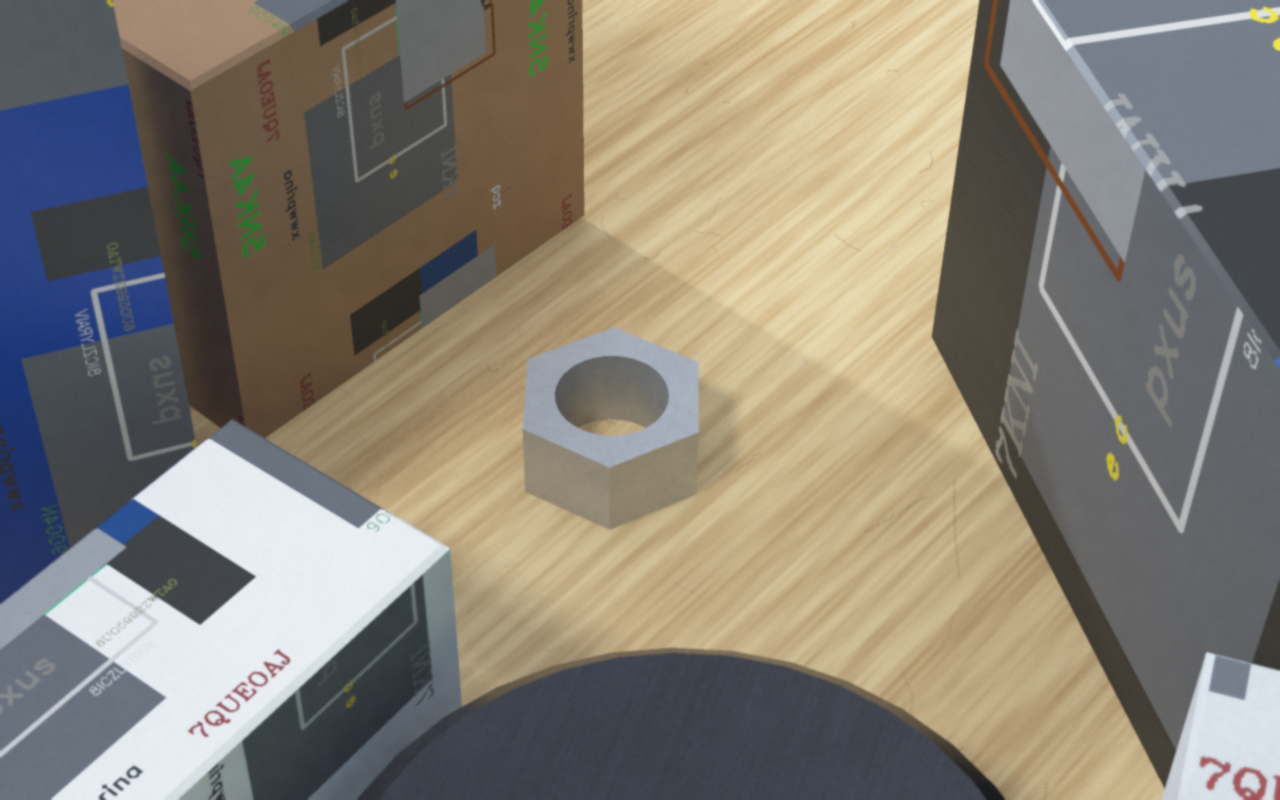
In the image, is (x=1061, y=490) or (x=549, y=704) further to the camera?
(x=1061, y=490)

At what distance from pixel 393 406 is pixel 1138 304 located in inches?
4.82

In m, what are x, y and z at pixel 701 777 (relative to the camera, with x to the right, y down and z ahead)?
(0.007, 0.043, 0.249)

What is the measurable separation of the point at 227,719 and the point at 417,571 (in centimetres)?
3.0

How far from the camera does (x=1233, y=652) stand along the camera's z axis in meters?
0.263

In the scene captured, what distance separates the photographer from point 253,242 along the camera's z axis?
0.311 meters

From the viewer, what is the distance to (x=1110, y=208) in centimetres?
27.6

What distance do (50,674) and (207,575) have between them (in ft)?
0.071

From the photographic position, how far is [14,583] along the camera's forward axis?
0.298m

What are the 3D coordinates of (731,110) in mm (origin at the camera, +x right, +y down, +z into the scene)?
(17, -52, 396)

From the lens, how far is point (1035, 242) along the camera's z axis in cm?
30.2

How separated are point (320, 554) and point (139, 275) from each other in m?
0.042

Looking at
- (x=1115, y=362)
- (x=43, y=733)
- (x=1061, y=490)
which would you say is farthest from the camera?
(x=1061, y=490)

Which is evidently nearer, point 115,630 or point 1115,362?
point 115,630

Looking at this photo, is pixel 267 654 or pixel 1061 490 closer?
pixel 267 654

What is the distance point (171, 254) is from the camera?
31.6 centimetres

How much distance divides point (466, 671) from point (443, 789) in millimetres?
57

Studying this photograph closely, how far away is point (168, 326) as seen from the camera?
0.277m

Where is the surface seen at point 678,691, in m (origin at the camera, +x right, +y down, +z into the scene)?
(0.005, 0.034, 0.258)

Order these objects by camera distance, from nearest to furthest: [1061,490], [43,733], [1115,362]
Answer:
1. [43,733]
2. [1115,362]
3. [1061,490]

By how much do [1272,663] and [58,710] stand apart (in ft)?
0.453

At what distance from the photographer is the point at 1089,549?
302 mm

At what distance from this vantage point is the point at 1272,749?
20.7 cm
